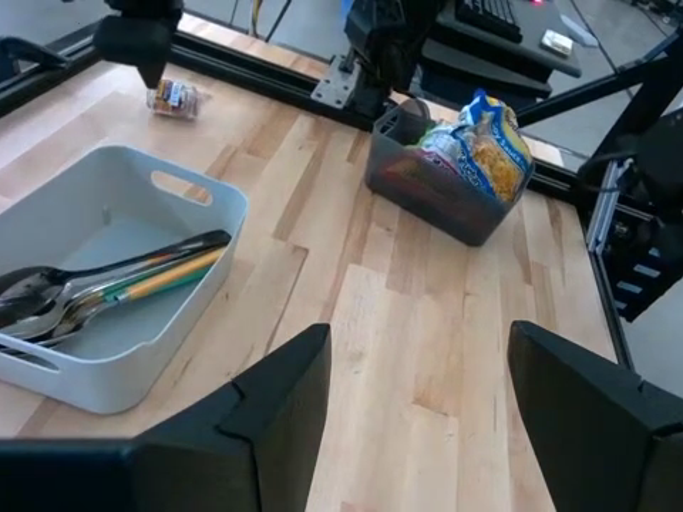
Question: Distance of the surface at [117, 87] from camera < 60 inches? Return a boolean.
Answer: true

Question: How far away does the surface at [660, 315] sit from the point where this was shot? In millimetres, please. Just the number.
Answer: 1967

